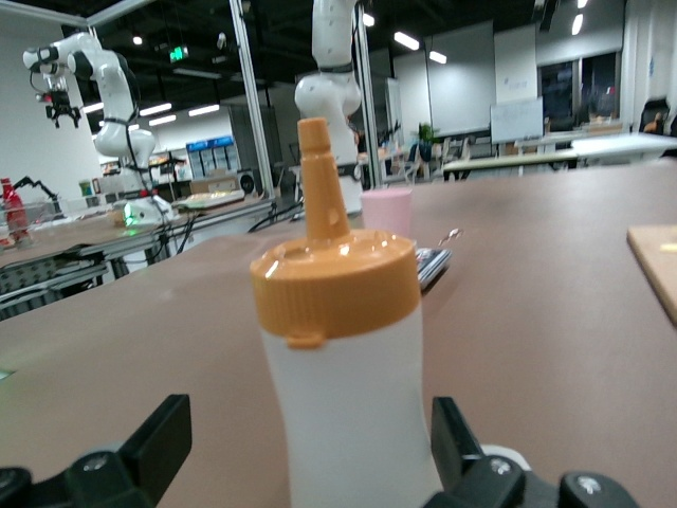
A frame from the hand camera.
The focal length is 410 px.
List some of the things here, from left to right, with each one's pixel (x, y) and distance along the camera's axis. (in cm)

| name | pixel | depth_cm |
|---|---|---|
| orange-capped squeeze bottle | [339, 307] | 11.3 |
| pink cup | [389, 210] | 56.7 |

